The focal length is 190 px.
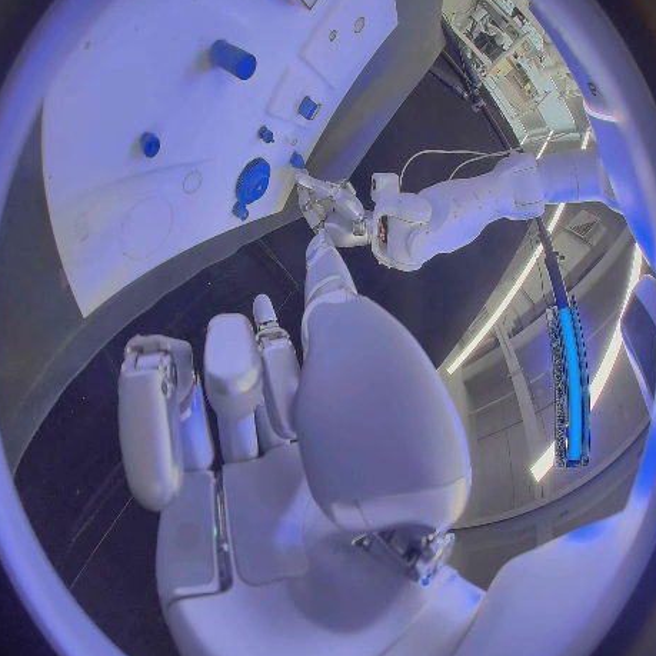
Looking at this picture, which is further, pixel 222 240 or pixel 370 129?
pixel 370 129

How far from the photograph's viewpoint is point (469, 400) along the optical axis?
235.7 centimetres

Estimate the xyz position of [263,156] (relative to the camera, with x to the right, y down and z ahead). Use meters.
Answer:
(-0.090, -0.195, 0.223)

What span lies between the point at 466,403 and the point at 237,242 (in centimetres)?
314.3

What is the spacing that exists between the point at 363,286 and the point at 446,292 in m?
0.529

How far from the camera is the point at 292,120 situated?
20.3 cm

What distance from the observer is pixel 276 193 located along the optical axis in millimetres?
330

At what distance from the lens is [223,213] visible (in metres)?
0.238

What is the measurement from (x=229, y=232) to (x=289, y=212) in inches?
8.06

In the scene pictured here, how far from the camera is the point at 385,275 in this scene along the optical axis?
1044 millimetres

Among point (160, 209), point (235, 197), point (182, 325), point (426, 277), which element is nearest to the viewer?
point (160, 209)

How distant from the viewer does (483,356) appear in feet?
8.120

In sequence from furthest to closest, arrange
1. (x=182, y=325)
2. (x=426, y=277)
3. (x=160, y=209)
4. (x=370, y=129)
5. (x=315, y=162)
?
(x=426, y=277), (x=182, y=325), (x=370, y=129), (x=315, y=162), (x=160, y=209)

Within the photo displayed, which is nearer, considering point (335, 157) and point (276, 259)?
point (335, 157)

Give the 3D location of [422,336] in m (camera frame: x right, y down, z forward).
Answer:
(0.602, 0.044, 1.149)

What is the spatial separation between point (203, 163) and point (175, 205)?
0.154 feet

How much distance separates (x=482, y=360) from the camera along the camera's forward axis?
8.052 feet

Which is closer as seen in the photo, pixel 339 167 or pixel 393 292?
pixel 339 167

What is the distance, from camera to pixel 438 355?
3.898ft

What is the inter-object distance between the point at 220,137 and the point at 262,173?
8.9cm

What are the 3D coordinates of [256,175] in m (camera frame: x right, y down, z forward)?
(-0.096, -0.167, 0.220)

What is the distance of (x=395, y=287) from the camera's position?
1066mm

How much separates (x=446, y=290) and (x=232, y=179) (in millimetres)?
1202
